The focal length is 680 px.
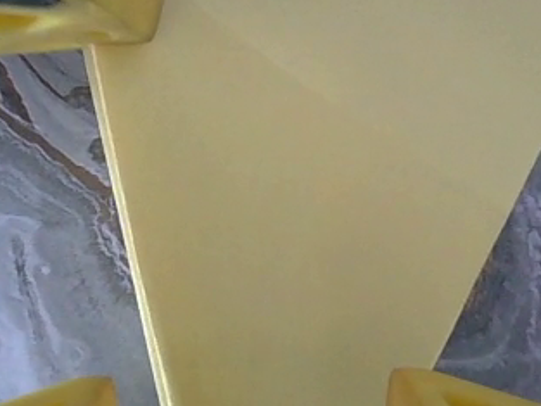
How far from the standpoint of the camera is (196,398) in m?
0.121

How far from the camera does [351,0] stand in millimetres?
133

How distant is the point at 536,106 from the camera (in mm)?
132

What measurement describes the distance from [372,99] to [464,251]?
0.109 feet

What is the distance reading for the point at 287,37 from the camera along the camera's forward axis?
0.430 ft

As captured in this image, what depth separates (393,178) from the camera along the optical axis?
0.128m

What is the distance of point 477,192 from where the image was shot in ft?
0.422

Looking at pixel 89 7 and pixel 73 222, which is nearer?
pixel 89 7

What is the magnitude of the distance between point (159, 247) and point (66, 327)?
0.93 inches

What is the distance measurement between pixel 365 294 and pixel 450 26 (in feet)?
0.181

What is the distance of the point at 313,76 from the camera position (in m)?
0.130

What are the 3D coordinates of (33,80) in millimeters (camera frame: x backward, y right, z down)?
(-137, -49, -26)

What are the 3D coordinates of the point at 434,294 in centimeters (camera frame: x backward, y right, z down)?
(-12.6, 3.0, 1.6)

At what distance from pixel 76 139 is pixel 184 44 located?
0.095 ft

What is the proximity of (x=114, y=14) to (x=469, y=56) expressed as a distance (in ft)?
0.266

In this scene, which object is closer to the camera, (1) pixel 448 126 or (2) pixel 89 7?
(2) pixel 89 7

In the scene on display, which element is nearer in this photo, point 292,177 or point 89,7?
point 89,7

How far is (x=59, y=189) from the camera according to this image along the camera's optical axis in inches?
5.21

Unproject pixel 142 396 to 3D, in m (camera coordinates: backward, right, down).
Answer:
(-0.125, -0.023, 0.035)

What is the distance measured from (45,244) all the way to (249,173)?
0.042 metres

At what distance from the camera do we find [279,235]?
0.126 meters
